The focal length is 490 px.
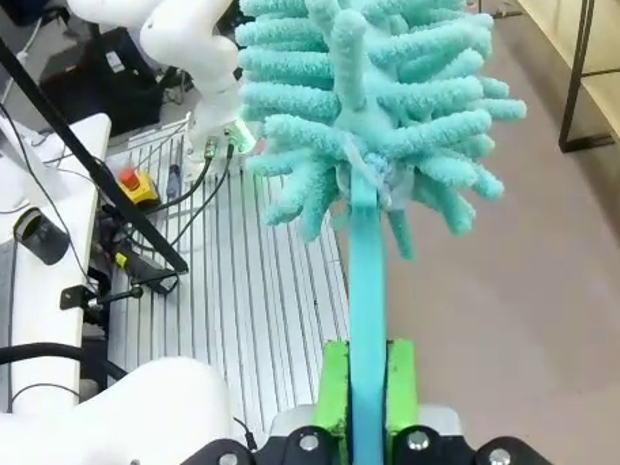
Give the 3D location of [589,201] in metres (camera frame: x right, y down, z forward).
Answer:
(0.434, -0.051, 0.679)

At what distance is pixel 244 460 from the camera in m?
0.092

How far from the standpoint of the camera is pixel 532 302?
0.625m

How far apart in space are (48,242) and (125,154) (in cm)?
39.0

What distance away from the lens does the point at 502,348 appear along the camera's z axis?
1.977 ft

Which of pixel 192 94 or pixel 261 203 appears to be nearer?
pixel 261 203

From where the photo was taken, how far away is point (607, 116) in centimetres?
56.5

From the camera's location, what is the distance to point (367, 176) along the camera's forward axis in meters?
0.121

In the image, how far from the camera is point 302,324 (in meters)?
0.852

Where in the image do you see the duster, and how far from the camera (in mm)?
(366,61), 111 mm

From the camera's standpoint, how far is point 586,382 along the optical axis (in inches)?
21.46

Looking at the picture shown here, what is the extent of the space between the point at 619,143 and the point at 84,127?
1.176 metres

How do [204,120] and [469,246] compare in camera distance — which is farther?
[204,120]

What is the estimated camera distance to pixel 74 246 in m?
0.957

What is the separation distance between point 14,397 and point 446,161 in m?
0.967

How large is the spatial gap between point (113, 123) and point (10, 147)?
1556mm

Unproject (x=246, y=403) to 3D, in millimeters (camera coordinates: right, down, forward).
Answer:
(-111, 290, 800)

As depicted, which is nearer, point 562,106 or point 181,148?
point 562,106
